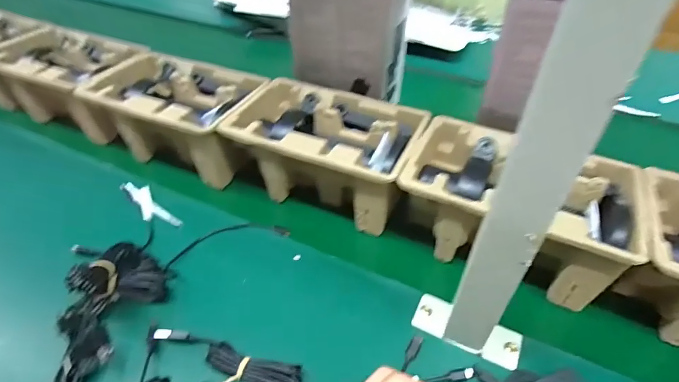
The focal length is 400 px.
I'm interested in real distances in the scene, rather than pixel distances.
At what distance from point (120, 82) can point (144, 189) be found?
0.172 m

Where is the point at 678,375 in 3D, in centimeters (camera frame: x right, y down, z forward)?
(39.2, 21.4, 45.9)

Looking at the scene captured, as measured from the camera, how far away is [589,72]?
0.629ft

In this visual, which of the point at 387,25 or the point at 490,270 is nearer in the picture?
the point at 490,270

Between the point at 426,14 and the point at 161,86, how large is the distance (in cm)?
67.6

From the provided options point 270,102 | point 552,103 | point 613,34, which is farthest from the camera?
point 270,102

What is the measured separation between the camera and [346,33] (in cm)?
54.5

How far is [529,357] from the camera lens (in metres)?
0.374

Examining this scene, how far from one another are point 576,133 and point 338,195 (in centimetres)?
32.8

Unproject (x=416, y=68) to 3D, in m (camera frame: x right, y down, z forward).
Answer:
(0.153, -0.245, 0.792)

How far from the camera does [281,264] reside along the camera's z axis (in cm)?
44.9

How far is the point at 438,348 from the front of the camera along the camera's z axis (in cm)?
37.7

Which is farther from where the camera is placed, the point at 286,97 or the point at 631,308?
the point at 286,97

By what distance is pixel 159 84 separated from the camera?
58.3 centimetres

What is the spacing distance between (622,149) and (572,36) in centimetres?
68.4

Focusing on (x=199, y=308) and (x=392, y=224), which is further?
(x=392, y=224)

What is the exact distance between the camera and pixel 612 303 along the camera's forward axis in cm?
44.5

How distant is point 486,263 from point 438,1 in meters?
0.928

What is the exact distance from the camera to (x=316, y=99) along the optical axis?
53.3 centimetres

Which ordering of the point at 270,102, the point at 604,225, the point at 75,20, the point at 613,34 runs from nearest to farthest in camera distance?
the point at 613,34, the point at 604,225, the point at 270,102, the point at 75,20

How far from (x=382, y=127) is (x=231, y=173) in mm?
214

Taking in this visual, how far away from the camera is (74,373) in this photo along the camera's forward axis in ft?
1.109

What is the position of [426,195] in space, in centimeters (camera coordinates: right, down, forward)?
(8.8, 0.4, 40.1)
